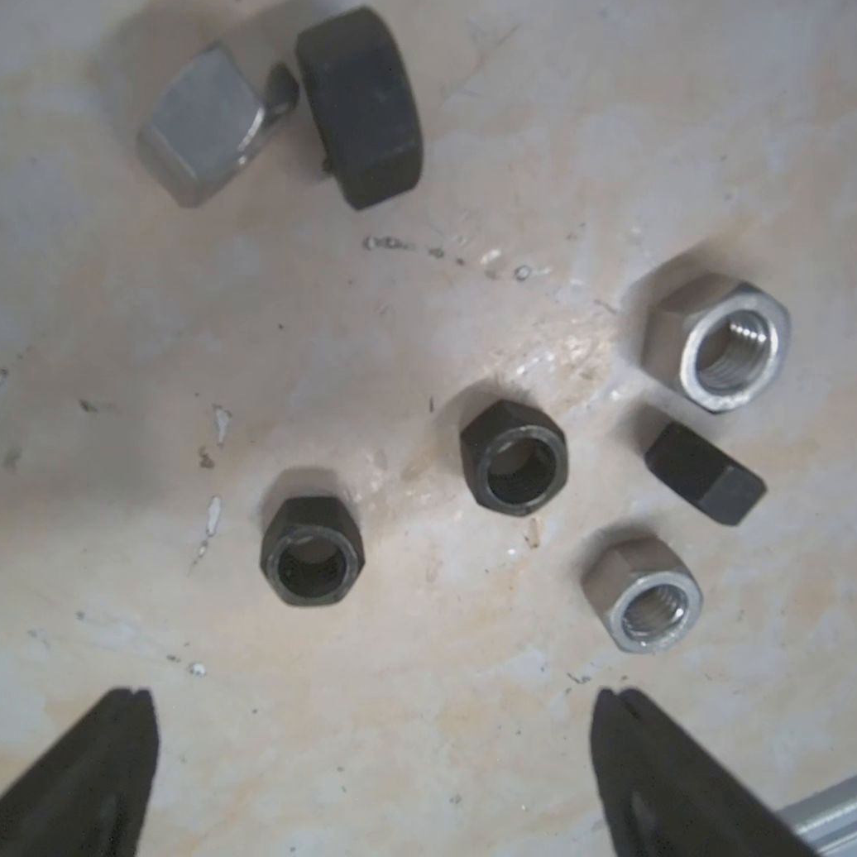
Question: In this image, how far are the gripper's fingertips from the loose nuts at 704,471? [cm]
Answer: approx. 8.2 cm

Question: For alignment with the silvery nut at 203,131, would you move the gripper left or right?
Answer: left

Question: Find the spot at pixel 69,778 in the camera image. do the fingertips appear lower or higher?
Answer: higher

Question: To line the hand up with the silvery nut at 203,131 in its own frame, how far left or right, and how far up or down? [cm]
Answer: left 2.2 cm / up 8.3 cm

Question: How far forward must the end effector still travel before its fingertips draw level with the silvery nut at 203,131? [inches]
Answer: approx. 0.9 in

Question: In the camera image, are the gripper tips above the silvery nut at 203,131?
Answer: no

